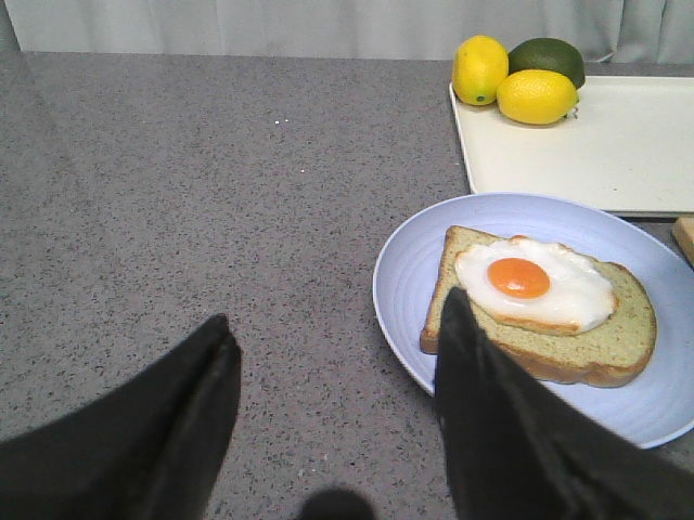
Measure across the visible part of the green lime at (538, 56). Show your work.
True size: about 7.7 cm
Endpoints: (511, 51), (583, 66)
Size in pixels = sqrt((583 - 511)^2 + (66 - 51)^2) = 74 px
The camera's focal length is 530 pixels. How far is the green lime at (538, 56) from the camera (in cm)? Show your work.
Distance = focal length * true size / size in pixels = 530 * 7.7 / 74 = 55.1 cm
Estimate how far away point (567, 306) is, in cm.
33.7
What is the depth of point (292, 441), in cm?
30.7
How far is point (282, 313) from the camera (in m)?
0.380
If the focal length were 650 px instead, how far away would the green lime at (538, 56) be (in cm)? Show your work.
Distance = focal length * true size / size in pixels = 650 * 7.7 / 74 = 67.6 cm
